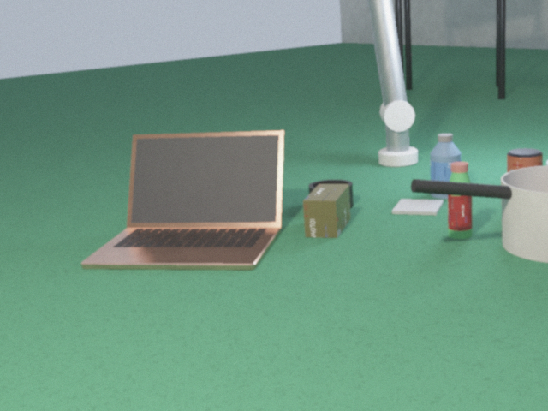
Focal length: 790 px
(1) Find which of the surface at (260, 178) and the surface at (210, 265) lies farther from the camera.
Solution: surface at (260, 178)
(2) Find which of the surface at (15, 159) and the box seen at (326, 211) lies farther from the camera.
Solution: surface at (15, 159)
(3) Find which of the surface at (438, 175) and the bottle seen at (460, 205) lies farther from the camera.
Solution: surface at (438, 175)
(4) Find the distance between the surface at (512, 165) and the camera. (in feet)
Solution: 4.8
(5) The surface at (512, 165) from the bottle seen at (460, 205), distance, in feet?
Solution: 0.6
(6) What's the camera's distance to the laptop seen at (199, 203), in feet?
Solution: 5.1
